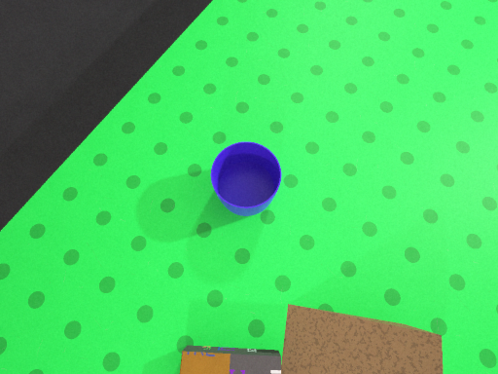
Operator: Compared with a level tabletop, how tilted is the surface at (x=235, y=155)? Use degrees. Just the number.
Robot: 87
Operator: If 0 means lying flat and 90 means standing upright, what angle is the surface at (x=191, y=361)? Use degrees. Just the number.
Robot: 0
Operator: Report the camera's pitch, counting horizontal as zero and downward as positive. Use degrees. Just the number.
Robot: 73
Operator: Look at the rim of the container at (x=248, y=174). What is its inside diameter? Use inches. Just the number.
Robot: 2.8
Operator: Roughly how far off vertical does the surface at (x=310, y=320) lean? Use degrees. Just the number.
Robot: 64
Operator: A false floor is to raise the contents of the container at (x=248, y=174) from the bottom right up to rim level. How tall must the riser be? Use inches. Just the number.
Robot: 1.8
